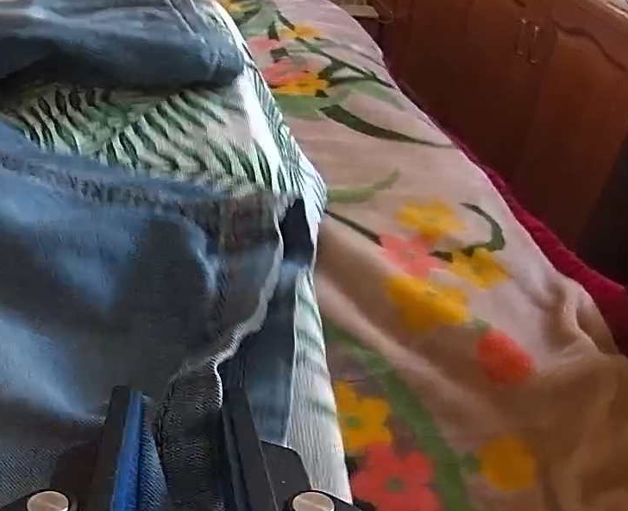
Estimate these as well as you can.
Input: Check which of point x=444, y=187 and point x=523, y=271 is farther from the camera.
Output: point x=444, y=187
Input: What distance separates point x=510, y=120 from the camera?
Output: 1.337 metres
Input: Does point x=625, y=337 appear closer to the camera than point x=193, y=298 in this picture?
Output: no
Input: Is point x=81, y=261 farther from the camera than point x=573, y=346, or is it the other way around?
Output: point x=573, y=346
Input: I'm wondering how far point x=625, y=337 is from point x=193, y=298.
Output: 0.416 metres
